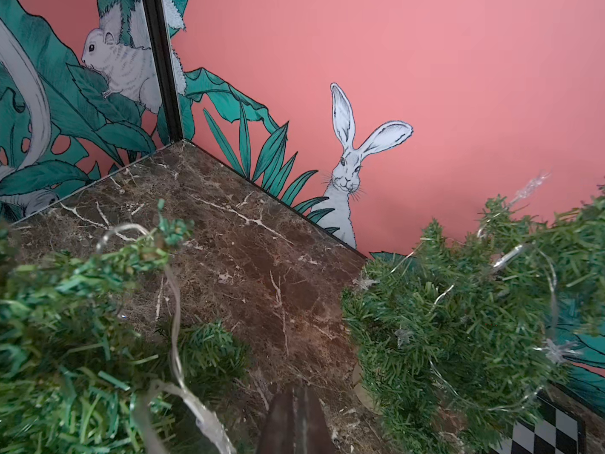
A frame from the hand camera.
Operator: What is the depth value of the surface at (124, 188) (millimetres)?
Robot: 670 mm.
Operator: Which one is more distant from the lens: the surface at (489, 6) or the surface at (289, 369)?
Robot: The surface at (289, 369).
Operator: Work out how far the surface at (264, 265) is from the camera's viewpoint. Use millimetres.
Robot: 602 mm.
